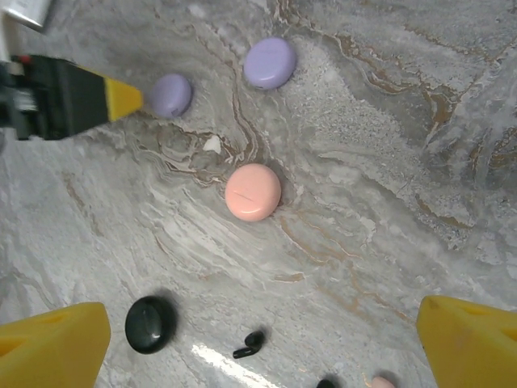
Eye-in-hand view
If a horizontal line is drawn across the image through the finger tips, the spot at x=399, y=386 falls below it.
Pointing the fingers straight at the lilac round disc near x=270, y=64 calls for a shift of 0.7 cm right and 5.3 cm up.
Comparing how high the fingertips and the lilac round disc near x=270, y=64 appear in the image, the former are lower.
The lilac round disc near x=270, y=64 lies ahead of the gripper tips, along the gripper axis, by 23.9 cm.
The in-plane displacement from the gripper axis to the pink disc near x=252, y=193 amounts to 0.8 cm left and 4.1 cm down.
